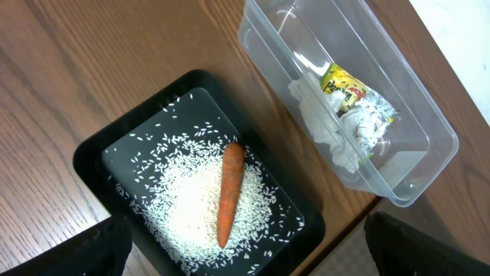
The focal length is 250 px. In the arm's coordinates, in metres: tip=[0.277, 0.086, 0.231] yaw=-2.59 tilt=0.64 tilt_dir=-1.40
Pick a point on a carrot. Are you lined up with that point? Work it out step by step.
Carrot: at (232, 175)
Going straight down, the gripper lands at: (197, 187)
Gap right in the picture: about 0.041 m
Gap up in the picture: about 0.017 m
Picture right, in the arm's axes = (cos(yaw), sin(yaw)) = (cos(-2.59), sin(-2.59)) = (-0.852, -0.524)
Picture up, in the arm's axes = (-sin(yaw), cos(yaw)) = (0.524, -0.852)
Move = gap right * picture right + gap up * picture up = 0.041 * (-0.852, -0.524) + 0.017 * (0.524, -0.852) = (-0.026, -0.036) m
Target = tip + move = (0.277, 0.086) + (-0.026, -0.036) = (0.251, 0.050) m
Length of the move = sqrt((-0.026)^2 + (-0.036)^2) = 0.044 m
Lined up (within 0.02 m)? 0.044 >= 0.02, so no
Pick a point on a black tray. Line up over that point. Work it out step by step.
Black tray: at (97, 160)
Going straight down, the gripper lands at: (197, 187)
Gap right in the picture: about -0.120 m
Gap up in the picture: about 0.033 m
Picture right, in the arm's axes = (cos(yaw), sin(yaw)) = (cos(-2.59), sin(-2.59)) = (-0.852, -0.524)
Picture up, in the arm's axes = (-sin(yaw), cos(yaw)) = (0.524, -0.852)
Move = gap right * picture right + gap up * picture up = -0.120 * (-0.852, -0.524) + 0.033 * (0.524, -0.852) = (0.120, 0.035) m
Target = tip + move = (0.277, 0.086) + (0.120, 0.035) = (0.397, 0.121) m
Length of the move = sqrt(0.120^2 + 0.035^2) = 0.125 m
Lined up before moving (within 0.02 m)? 0.125 >= 0.02, so no
